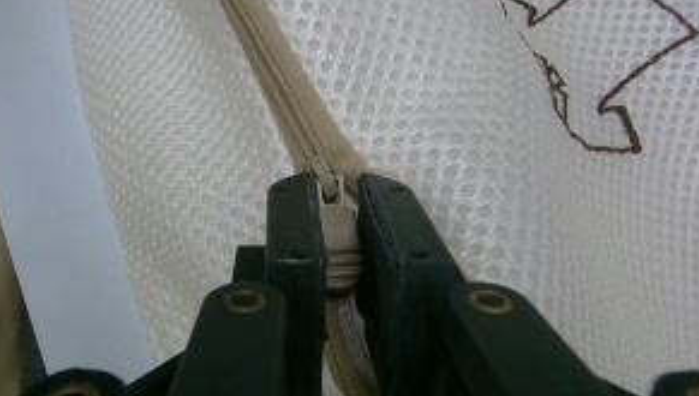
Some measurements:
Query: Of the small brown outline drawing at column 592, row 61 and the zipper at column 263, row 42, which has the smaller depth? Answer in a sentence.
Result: The zipper is nearer the lens.
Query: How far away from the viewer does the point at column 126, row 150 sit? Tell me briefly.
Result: 0.133m from the camera.
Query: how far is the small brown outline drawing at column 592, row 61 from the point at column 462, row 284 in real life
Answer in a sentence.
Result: They're about 0.112m apart.
